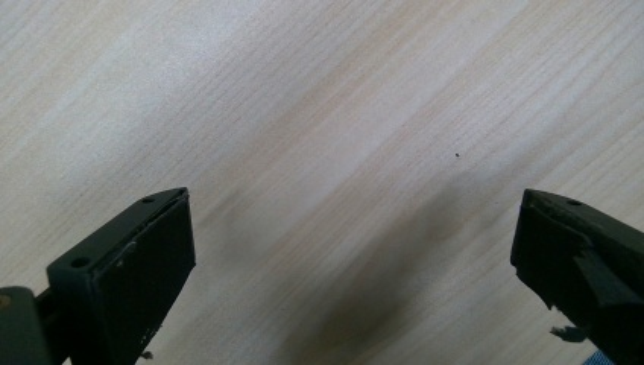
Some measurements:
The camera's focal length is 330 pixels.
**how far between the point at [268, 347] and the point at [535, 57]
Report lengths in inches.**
Looks like 5.3 in.

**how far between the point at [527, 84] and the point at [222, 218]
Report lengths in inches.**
Looks like 4.4 in.

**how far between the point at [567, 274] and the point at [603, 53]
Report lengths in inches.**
Looks like 3.4 in.

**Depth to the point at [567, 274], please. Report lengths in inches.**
It's 2.7 in away.

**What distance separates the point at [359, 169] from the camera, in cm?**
I'd estimate 10.9 cm.

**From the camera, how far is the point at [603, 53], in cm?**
The camera is 11.0 cm from the point at [603, 53].

